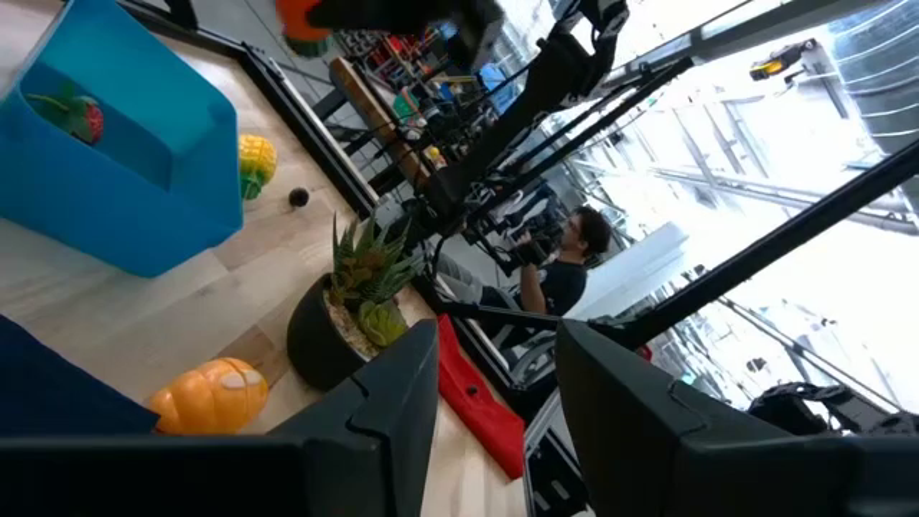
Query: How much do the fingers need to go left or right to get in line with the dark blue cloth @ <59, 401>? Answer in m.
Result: left 0.190
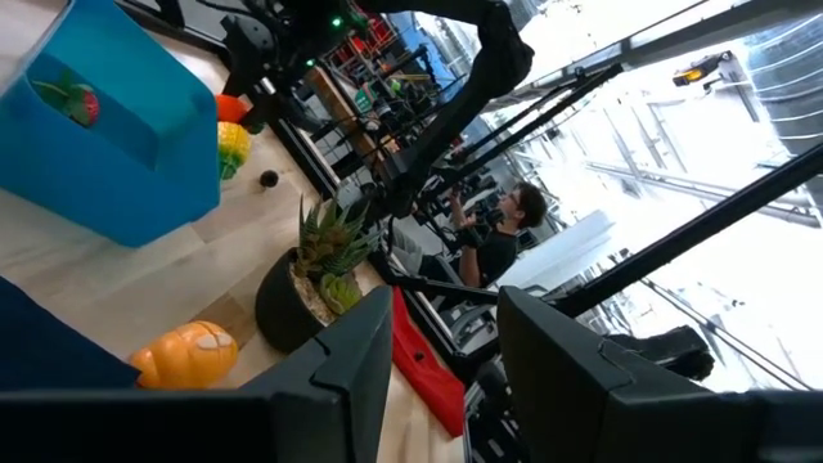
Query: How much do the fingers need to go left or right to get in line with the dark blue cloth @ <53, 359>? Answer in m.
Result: left 0.189
